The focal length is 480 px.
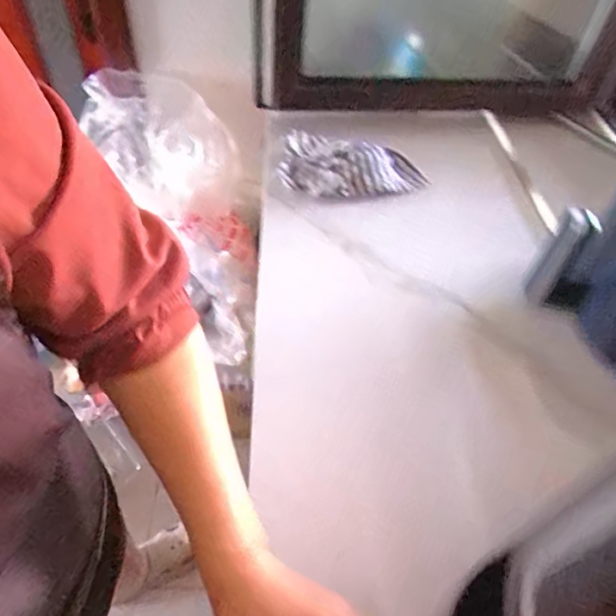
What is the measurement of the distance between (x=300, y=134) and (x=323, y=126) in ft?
0.167

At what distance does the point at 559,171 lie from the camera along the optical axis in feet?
3.096

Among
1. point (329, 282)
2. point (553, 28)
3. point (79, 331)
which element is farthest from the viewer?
point (553, 28)

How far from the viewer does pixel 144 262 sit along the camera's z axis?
0.931 ft

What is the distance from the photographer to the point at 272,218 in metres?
0.675

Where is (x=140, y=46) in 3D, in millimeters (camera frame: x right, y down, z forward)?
(-332, -519, 947)

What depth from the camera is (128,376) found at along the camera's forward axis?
0.314m

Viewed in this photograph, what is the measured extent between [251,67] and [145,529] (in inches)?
43.01

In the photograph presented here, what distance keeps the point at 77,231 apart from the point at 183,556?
42.16 inches

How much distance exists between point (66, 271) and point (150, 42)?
852mm

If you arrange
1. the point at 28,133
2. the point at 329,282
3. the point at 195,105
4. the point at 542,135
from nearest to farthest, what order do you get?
the point at 28,133, the point at 329,282, the point at 542,135, the point at 195,105

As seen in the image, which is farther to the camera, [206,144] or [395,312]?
[206,144]

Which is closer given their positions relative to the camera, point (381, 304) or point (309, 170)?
point (381, 304)

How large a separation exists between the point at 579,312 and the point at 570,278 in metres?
0.043

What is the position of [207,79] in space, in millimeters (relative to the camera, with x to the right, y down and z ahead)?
(-180, -411, 860)

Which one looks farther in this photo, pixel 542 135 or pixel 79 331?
pixel 542 135

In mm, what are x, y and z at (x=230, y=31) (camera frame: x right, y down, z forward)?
(-123, -437, 755)

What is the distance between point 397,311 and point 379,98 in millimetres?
360

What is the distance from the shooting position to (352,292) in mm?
630

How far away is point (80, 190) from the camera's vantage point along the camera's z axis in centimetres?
24.7

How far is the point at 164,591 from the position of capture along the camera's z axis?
3.547 ft

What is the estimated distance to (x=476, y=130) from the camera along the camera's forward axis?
0.799 meters

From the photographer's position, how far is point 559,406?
1.844 ft
